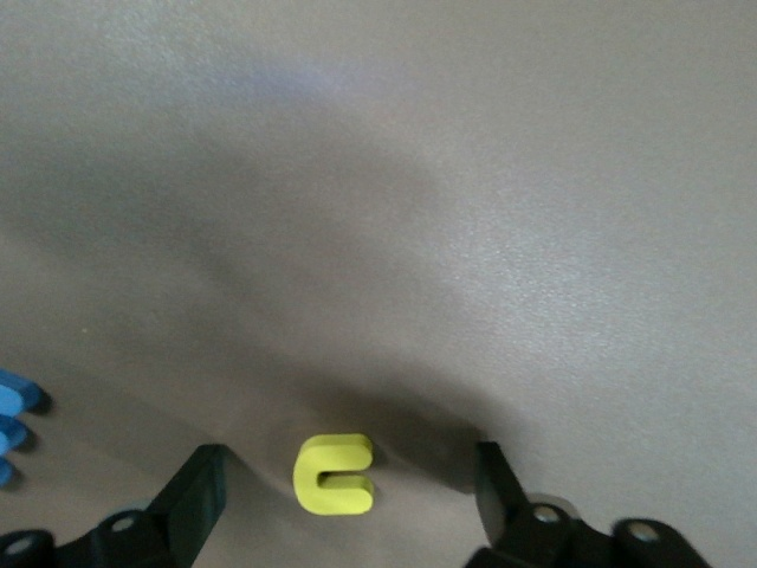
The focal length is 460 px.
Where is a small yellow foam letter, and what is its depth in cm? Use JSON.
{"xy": [327, 491], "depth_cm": 14.0}
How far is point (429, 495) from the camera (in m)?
0.149
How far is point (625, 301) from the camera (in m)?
0.143
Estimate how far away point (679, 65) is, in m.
0.133
